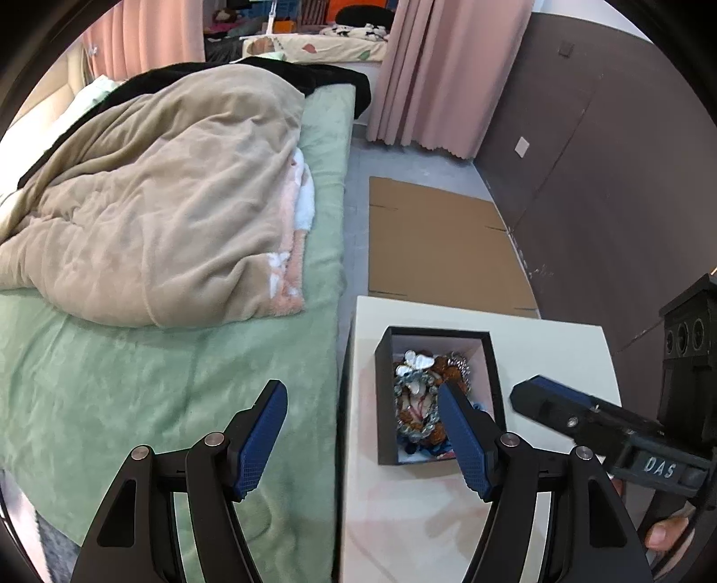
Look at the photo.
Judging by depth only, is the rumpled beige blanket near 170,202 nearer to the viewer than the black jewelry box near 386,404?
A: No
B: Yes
A: No
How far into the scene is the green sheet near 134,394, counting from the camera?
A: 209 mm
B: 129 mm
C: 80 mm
A: 209 mm
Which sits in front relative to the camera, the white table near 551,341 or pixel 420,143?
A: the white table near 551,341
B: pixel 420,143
A: the white table near 551,341
